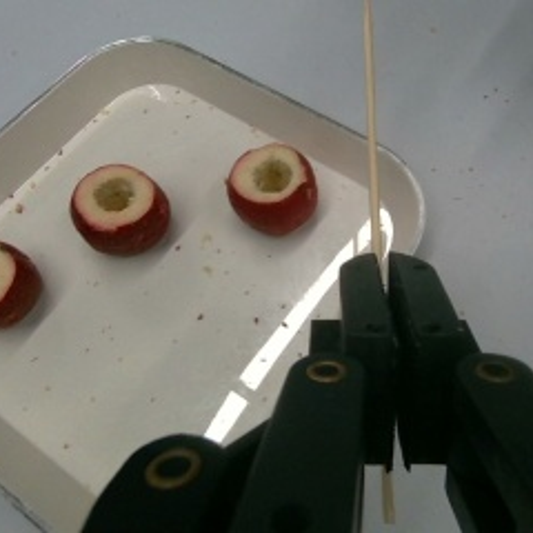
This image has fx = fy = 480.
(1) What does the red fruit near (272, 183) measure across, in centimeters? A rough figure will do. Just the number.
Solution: 3
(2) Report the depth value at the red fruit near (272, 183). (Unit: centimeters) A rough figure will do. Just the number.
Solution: 17
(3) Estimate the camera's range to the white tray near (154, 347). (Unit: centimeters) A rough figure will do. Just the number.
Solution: 16
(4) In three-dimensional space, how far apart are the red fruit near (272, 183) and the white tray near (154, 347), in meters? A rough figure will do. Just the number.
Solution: 0.07
